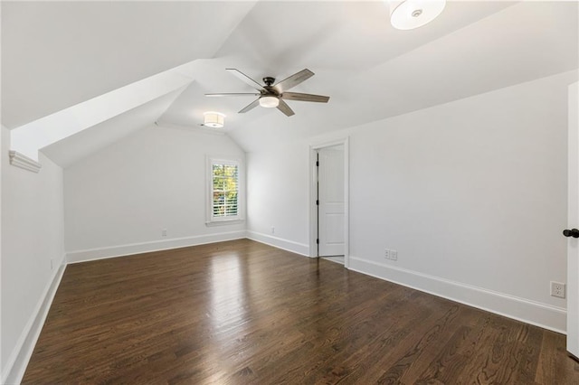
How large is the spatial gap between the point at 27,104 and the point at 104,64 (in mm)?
540

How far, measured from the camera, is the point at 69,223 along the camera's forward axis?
160 inches

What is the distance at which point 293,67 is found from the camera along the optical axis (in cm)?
255

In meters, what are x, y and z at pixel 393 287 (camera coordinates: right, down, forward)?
(1.37, 1.26, 3.04)

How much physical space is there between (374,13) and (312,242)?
3602mm

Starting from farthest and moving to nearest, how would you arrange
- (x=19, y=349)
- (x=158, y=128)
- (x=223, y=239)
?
(x=223, y=239) → (x=158, y=128) → (x=19, y=349)

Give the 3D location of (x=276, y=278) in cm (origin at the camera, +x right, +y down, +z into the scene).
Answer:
(-19, 126, 336)

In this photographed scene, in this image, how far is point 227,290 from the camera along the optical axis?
9.74ft

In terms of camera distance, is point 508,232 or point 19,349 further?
point 508,232

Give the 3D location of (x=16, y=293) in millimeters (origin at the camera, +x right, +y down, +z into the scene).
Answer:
(-2045, 756, 1728)

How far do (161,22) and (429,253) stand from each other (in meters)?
3.44

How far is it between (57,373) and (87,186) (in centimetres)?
361

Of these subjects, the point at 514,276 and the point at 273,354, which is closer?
the point at 273,354

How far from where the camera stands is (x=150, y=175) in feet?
16.0

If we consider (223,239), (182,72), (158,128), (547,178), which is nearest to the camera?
(547,178)

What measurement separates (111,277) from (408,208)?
173 inches

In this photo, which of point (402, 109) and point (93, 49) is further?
point (402, 109)

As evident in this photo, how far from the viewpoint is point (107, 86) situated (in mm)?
1747

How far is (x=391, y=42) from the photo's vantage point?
211 cm

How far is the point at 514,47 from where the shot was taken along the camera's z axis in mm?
1989

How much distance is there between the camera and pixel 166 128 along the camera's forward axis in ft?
16.5

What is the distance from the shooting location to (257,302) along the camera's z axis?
2.65 m

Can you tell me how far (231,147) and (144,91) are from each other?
132 inches
